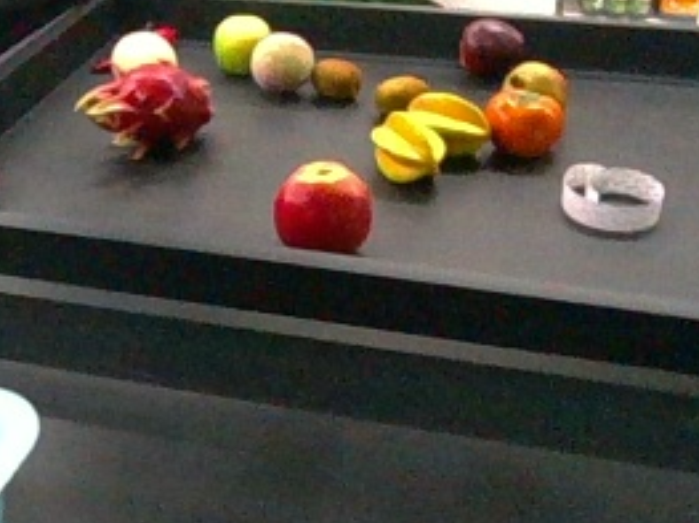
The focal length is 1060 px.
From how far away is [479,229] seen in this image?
3.478 ft

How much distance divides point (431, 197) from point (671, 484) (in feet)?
1.45

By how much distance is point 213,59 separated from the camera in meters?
1.45

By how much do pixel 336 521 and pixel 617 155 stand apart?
0.67 meters

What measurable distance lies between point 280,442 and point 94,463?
0.441 ft

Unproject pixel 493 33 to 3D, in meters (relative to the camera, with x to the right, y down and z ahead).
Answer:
(0.181, -0.294, 1.389)

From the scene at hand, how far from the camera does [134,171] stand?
1.14 meters

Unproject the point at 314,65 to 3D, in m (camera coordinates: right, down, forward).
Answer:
(-0.047, -0.253, 1.364)

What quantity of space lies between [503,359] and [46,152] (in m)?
0.64

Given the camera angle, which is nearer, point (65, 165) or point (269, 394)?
point (269, 394)

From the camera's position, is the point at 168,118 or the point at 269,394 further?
the point at 168,118

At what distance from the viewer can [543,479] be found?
75.0cm

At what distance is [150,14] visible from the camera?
1534 millimetres

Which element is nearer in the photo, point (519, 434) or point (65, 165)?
point (519, 434)

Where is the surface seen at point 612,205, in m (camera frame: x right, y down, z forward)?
(0.259, -0.056, 1.091)

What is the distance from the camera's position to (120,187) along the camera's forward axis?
1.11 m

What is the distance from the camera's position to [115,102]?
3.739 feet

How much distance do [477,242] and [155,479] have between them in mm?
438

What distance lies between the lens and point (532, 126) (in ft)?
3.91

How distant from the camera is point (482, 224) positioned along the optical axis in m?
1.07

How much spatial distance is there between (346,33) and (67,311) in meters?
0.81
